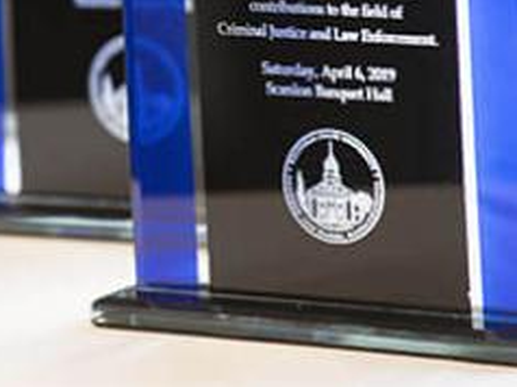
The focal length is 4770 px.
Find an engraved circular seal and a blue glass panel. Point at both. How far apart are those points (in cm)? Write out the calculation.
Engraved circular seal: at (333, 185), depth ≈ 146.4 cm
Blue glass panel: at (155, 1), depth ≈ 149.1 cm
Gap in the image plane ≈ 7.7 cm
Depth gap = 149.1 - 146.4 = 2.7 cm
Straight-line distance = sqrt(gap in the image plane^2 + depth gap^2) = sqrt(7.7^2 + 2.7^2) = 8.2 cm
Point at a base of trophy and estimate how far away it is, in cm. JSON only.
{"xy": [27, 216], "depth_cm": 161.7}
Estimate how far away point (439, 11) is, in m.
1.445
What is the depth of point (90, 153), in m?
1.609
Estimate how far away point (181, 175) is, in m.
1.495
